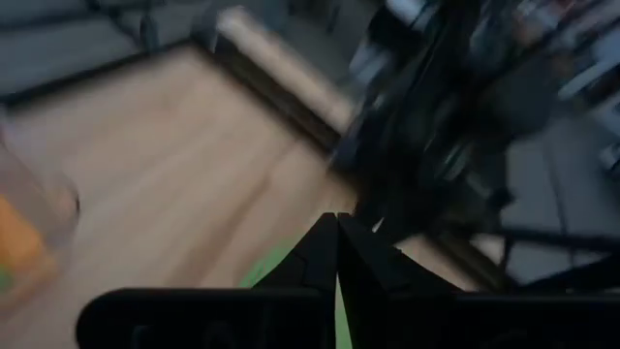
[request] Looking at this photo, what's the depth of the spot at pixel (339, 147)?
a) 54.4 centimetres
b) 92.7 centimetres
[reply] a) 54.4 centimetres
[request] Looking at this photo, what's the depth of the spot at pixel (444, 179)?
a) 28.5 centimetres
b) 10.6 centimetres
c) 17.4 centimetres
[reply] a) 28.5 centimetres
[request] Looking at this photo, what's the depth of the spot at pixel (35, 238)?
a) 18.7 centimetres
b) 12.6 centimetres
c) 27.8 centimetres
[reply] c) 27.8 centimetres
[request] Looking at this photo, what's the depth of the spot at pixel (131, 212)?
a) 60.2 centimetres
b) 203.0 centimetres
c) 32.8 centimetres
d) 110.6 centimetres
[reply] c) 32.8 centimetres
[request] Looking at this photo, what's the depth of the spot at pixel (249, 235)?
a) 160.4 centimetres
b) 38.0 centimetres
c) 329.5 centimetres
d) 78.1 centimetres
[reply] b) 38.0 centimetres
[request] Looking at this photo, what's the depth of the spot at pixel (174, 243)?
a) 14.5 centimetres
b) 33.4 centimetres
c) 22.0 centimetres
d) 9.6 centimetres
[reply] b) 33.4 centimetres
